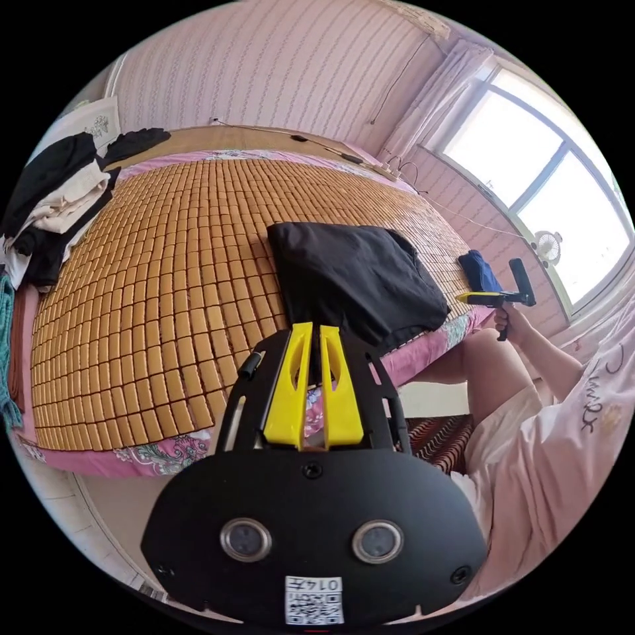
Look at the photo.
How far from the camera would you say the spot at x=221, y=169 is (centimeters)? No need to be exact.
About 46 cm.
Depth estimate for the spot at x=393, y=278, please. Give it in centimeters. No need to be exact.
About 38 cm.
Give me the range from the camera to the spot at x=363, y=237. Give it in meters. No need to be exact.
About 0.40 m.
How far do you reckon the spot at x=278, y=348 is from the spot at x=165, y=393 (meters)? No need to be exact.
About 0.21 m.
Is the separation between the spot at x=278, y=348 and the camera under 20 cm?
Yes.
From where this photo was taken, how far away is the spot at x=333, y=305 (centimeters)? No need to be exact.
About 30 cm.
